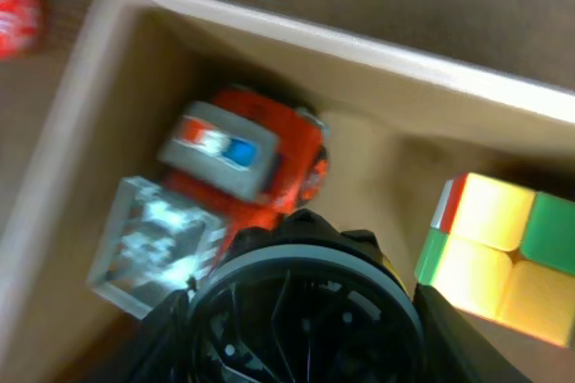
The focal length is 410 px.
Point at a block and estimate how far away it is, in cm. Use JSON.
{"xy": [565, 229], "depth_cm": 15.0}
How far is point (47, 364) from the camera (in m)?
0.174
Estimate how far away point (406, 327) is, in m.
0.071
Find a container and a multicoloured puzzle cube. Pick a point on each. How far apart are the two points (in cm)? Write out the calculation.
Container: pixel (432, 118), depth ≈ 16.8 cm
Multicoloured puzzle cube: pixel (515, 239), depth ≈ 15.6 cm
Gap in the image plane ≈ 5.5 cm
Depth gap = 16.8 - 15.6 = 1.2 cm
Distance = √(gap in the image plane² + depth gap²) = √(5.5² + 1.2²) = 5.6 cm
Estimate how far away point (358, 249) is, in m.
0.078
